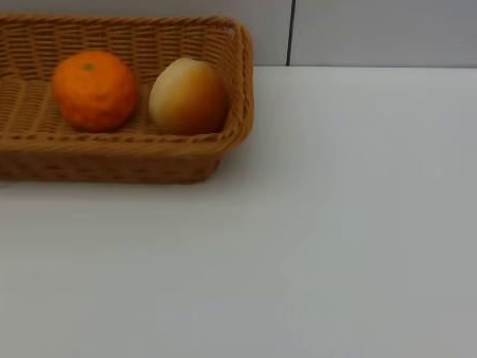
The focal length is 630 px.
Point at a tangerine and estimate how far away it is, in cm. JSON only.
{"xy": [93, 82], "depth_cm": 55.7}
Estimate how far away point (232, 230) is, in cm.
52.0
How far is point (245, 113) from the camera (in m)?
0.527
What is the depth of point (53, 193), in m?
0.553
